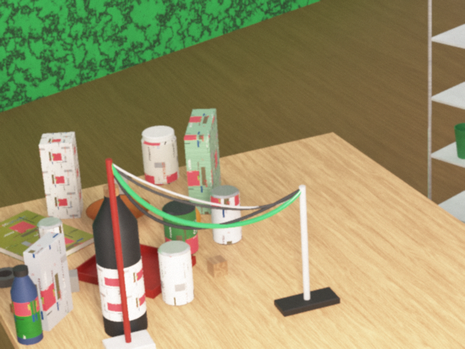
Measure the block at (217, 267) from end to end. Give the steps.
Real size: about 4.5 cm
Edge pixels: (216, 256), (218, 277)
Size in pixels = sqrt((218 - 216)^2 + (277 - 256)^2) = 21 px
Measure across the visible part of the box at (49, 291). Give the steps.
Real size: about 18.5 cm
Edge pixels: (42, 236), (54, 326)
Size in pixels = sqrt((54 - 42)^2 + (326 - 236)^2) = 91 px
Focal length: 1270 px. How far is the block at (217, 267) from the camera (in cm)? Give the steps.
Distance from the camera = focal length * real size / size in pixels = 1270 * 4.5 / 21 = 272.1 cm
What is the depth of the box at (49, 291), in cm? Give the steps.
Distance from the camera = focal length * real size / size in pixels = 1270 * 18.5 / 91 = 258.2 cm
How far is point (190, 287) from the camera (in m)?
2.612
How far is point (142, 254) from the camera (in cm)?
282.8
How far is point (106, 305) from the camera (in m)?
2.493
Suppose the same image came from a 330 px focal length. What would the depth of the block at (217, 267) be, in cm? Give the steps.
Distance from the camera = focal length * real size / size in pixels = 330 * 4.5 / 21 = 70.7 cm
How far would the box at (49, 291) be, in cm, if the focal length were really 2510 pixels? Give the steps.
Distance from the camera = focal length * real size / size in pixels = 2510 * 18.5 / 91 = 510.3 cm
